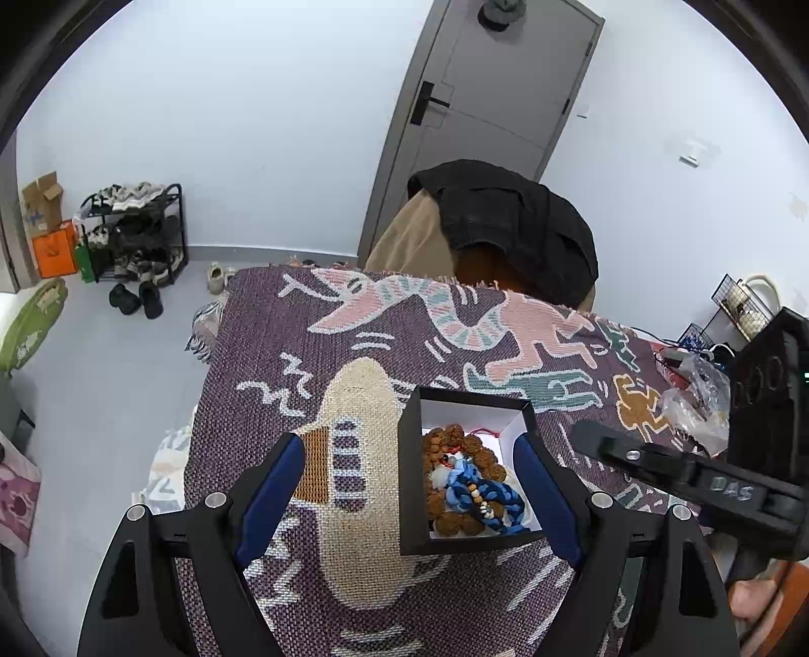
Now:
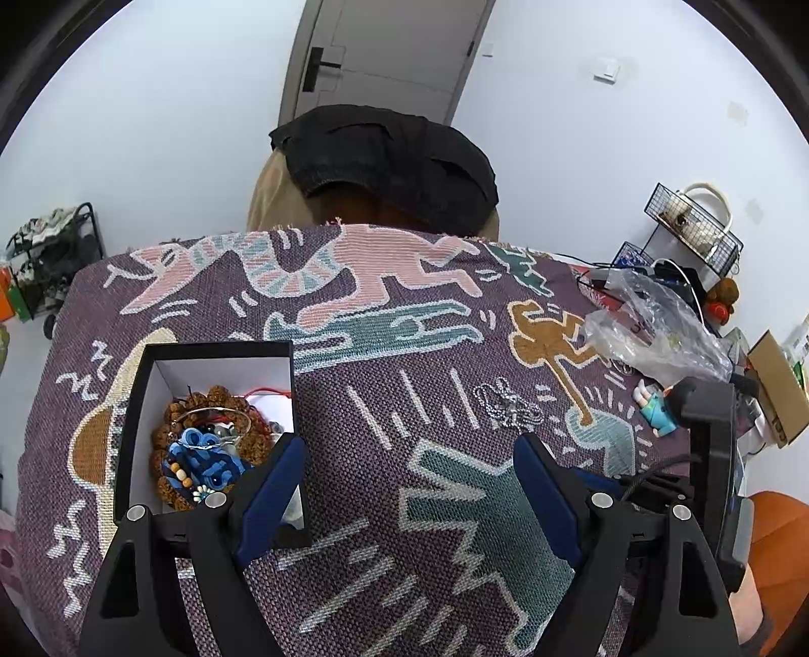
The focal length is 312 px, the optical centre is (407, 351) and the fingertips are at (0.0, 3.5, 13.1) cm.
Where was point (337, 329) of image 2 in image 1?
[515, 385]
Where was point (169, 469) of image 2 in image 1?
[465, 490]
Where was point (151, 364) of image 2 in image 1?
[416, 403]
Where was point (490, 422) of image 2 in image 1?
[609, 467]
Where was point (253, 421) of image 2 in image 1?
[490, 455]
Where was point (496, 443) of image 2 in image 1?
[612, 481]
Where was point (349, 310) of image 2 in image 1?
[519, 369]
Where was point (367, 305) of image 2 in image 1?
[530, 367]
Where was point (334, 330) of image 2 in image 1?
[513, 385]
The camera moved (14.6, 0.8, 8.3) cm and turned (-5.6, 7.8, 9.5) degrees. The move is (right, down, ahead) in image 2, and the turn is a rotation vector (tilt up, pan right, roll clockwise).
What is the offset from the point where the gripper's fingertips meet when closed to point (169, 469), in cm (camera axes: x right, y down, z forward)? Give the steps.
Match in image 1: (465, 490)
Lens distortion: too large to triangulate
Depth by eye ≈ 11.9 cm
Right of the camera ≈ -12.5 cm
Down from the camera ≈ 6.2 cm
From the fingertips = (right, down, depth) - fingertips = (-12.5, 6.2, 11.9) - (0.0, 3.5, 13.1) = (-12.5, 2.7, -1.2) cm
If I closed now, would that point be between the fingertips? no
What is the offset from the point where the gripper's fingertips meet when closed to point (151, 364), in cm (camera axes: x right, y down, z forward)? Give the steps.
Match in image 1: (416, 403)
Lens distortion: too large to triangulate
Depth by eye ≈ 15.2 cm
Right of the camera ≈ -16.6 cm
Down from the camera ≈ 0.9 cm
From the fingertips = (right, down, depth) - fingertips = (-16.6, 0.9, 15.2) - (0.0, 3.5, 13.1) = (-16.6, -2.6, 2.1) cm
If I closed now, would that point be between the fingertips? no
